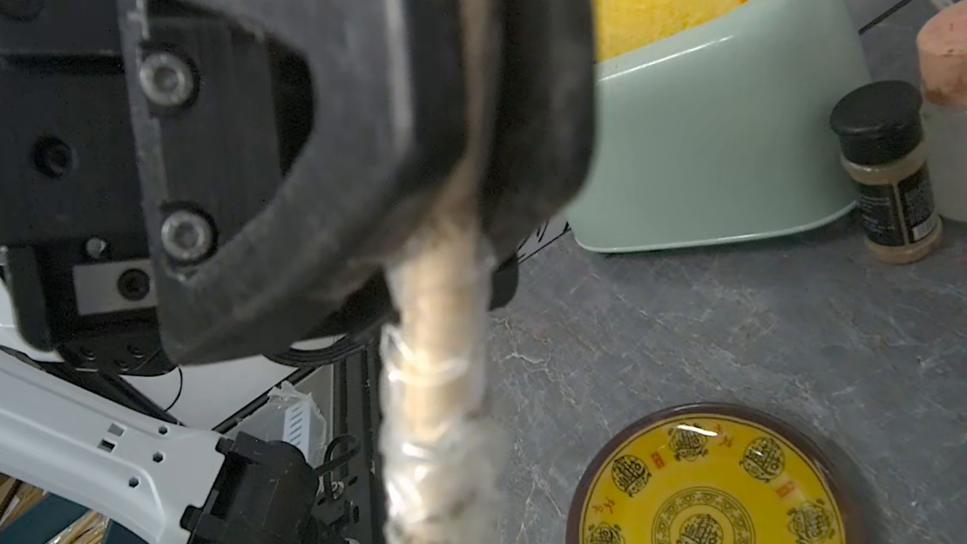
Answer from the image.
### Give an estimate of the overall length of the spice jar @ <875, 115>.
1) 0.427 m 2) 0.108 m 3) 0.214 m 4) 0.849 m
2)

